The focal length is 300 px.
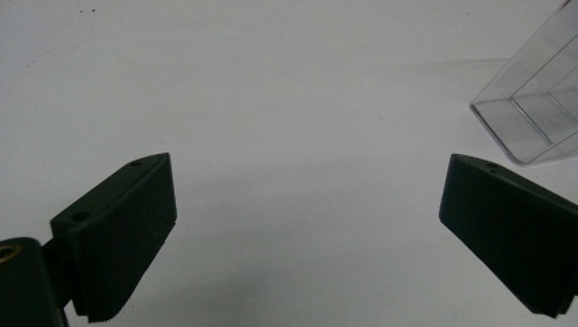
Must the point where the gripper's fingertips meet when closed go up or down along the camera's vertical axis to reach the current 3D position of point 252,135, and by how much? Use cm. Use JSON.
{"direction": "up", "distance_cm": 1.9}

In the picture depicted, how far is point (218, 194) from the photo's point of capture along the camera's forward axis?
0.525ft

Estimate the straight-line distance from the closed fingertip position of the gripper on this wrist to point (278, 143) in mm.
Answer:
75

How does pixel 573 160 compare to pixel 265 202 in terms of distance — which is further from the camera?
pixel 573 160

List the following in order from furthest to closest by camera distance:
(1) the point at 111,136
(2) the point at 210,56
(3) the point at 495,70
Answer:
(3) the point at 495,70 > (2) the point at 210,56 > (1) the point at 111,136

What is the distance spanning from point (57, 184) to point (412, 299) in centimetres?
18.8

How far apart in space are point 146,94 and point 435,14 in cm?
28.5

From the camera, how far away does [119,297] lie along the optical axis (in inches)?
2.74

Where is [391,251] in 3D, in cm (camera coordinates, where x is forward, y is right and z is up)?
(15.8, 5.5, -4.7)

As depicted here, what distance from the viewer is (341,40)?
25.0 cm

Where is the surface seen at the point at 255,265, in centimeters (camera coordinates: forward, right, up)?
(14.4, -1.6, -4.9)

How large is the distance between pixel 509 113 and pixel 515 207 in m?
0.20

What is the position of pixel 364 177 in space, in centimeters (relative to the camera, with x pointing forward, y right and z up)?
(18.0, 4.6, -0.9)

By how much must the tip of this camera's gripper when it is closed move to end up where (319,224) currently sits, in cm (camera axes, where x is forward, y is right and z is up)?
(4.8, 0.7, -3.1)

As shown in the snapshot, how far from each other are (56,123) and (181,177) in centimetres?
8.0

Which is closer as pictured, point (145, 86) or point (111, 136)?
point (111, 136)

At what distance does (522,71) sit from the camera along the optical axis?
7.95 inches

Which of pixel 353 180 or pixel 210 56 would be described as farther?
pixel 210 56

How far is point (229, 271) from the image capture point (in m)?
0.14

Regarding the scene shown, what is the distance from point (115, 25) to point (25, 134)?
0.10 meters

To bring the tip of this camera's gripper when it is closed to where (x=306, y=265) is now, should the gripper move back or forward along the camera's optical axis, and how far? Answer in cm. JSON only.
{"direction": "forward", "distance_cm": 3.6}

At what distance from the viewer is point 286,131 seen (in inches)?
7.47

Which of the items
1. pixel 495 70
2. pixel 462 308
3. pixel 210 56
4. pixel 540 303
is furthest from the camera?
pixel 495 70

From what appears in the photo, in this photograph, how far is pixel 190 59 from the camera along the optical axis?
211 millimetres

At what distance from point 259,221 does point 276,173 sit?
0.100 ft

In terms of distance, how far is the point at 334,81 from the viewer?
22.1 cm

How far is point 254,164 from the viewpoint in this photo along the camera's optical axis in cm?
17.3
